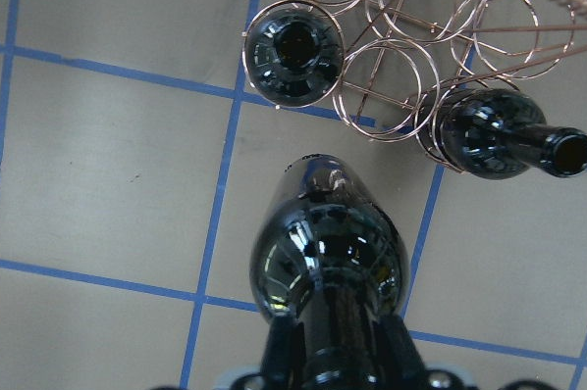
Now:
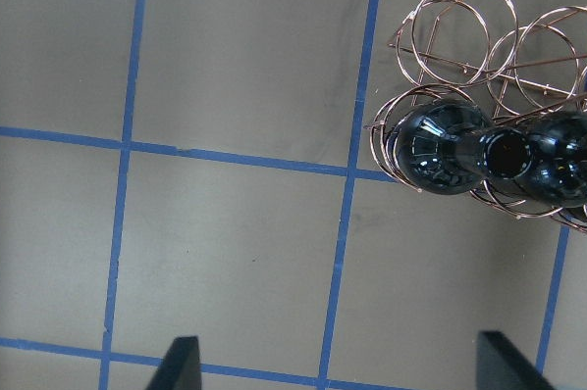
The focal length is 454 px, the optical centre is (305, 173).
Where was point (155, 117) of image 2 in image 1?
[40, 22]
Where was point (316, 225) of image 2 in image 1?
[201, 146]
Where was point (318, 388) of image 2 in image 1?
[196, 303]
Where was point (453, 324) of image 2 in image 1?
hidden
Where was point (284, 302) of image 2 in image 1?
[166, 219]
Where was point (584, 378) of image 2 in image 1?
[447, 307]
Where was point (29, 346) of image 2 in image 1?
out of view
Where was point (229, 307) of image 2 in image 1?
[111, 220]
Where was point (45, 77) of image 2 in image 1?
out of view
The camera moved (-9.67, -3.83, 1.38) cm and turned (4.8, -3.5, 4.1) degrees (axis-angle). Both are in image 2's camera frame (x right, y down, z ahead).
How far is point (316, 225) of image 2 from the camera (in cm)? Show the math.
Same point in image 1: (201, 146)
Lens distortion: small
With the camera's turn undone = (201, 146) rotated by (-4.8, 3.5, -4.1) degrees = (230, 191)
Shift in x = 230 − 316 = -86 px
Pixels from centre = 230 − 305 = -75 px
Depth = (focal length × move right − pixels from centre × move ahead) / shift = (454 × (-9.67) − (-75) × 1.38) / (-86) = (-4390.18 − (-103.5)) / (-86) = -4286.68 / (-86) = 49.8 cm
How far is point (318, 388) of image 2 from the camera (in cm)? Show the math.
Same point in image 1: (196, 303)
Lens distortion: small
With the camera's turn undone = (196, 303) rotated by (-4.8, 3.5, -4.1) degrees = (233, 350)
Shift in x = 233 − 318 = -85 px
Pixels from centre = 233 − 305 = -72 px
Depth = (focal length × move right − pixels from centre × move ahead) / shift = (454 × (-9.67) − (-72) × 1.38) / (-85) = (-4390.18 − (-99.36)) / (-85) = -4290.82 / (-85) = 50.5 cm
